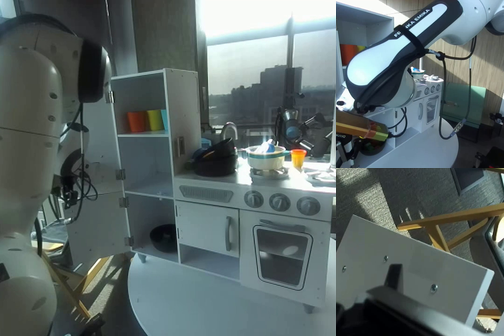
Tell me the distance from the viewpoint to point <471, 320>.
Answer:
21 centimeters
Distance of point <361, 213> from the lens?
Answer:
140 centimeters
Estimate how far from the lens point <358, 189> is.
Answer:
136 centimeters
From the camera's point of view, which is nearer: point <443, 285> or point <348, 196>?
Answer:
point <443, 285>
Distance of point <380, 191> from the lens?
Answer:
143 centimeters
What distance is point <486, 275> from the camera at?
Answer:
21 centimeters
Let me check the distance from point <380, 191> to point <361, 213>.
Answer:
15 centimeters
